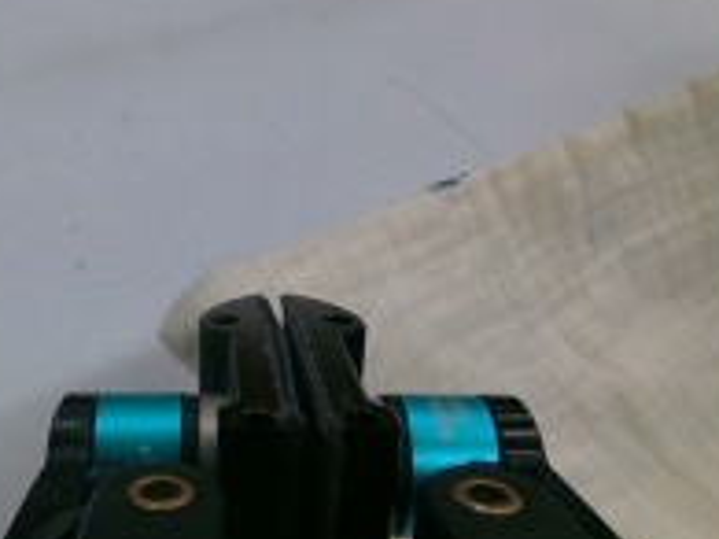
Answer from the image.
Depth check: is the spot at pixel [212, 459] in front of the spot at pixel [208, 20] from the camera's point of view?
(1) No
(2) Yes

(2) Yes

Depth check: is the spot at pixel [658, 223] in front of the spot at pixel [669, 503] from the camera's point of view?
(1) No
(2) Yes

(1) No

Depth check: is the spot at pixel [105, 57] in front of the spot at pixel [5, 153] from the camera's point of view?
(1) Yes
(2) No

(2) No

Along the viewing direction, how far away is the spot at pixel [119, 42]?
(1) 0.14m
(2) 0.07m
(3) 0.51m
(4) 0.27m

(4) 0.27m

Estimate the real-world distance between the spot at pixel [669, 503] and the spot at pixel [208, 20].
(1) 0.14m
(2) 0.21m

(2) 0.21m

